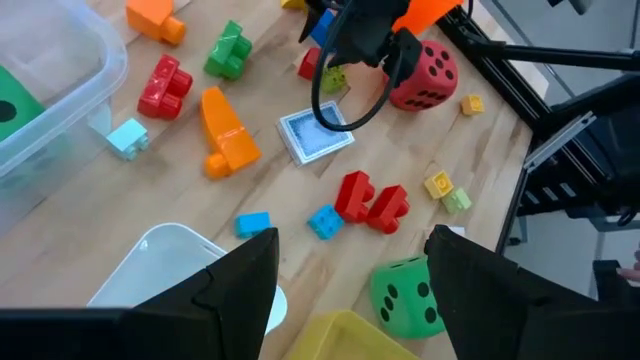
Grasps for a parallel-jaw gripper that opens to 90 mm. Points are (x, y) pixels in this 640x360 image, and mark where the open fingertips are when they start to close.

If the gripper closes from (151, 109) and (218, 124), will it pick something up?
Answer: No

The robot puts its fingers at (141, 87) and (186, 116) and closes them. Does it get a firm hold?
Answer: Yes

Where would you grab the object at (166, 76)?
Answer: [[144, 82], [190, 107]]

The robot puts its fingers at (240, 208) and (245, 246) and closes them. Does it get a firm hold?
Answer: Yes

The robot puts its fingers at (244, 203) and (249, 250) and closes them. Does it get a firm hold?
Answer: Yes

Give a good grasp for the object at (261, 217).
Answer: [[245, 207], [252, 242]]

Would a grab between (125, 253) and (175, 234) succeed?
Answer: No

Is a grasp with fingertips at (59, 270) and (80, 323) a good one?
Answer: No

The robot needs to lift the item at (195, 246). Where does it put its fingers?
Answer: [[144, 221], [158, 265]]

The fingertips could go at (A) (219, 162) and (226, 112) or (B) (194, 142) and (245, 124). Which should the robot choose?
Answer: B

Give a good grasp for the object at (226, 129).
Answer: [[195, 150], [246, 124]]

